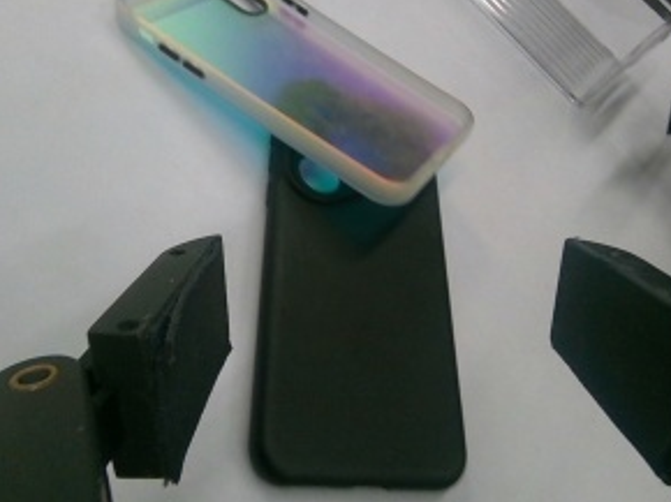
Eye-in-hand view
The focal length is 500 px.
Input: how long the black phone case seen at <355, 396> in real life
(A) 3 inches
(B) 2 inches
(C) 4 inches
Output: C
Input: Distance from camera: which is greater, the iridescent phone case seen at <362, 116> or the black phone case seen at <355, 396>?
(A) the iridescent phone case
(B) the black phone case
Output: A
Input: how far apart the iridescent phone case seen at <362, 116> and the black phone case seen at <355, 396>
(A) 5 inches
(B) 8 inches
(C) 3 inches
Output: A
